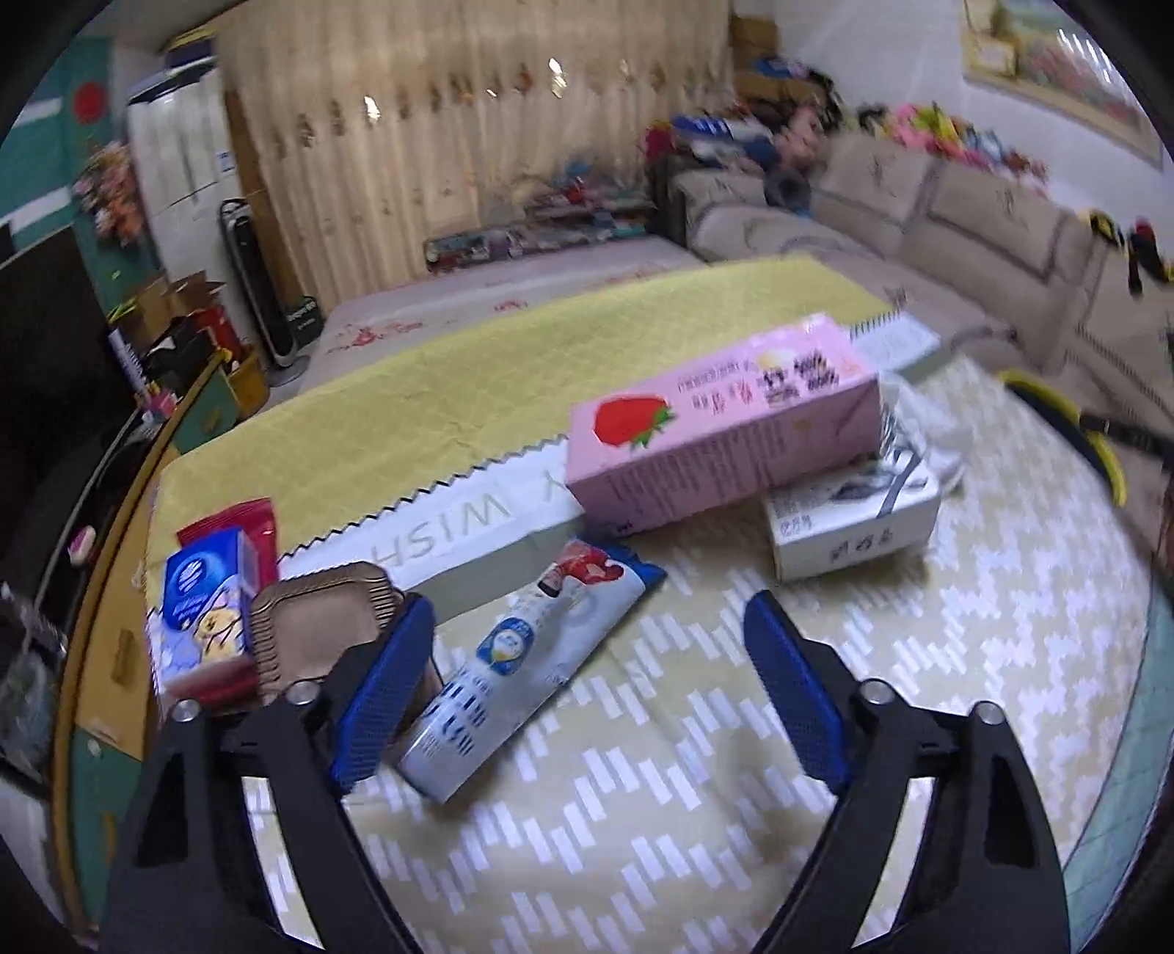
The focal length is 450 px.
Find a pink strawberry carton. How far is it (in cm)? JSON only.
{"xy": [727, 426], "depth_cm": 14.3}
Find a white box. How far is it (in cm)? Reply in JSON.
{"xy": [852, 522], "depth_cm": 14.1}
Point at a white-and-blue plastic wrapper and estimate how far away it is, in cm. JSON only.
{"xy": [529, 661], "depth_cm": 13.0}
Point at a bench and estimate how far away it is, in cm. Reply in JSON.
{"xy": [734, 845], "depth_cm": 10.1}
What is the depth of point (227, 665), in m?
0.122
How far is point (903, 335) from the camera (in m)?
0.306
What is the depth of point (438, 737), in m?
0.098
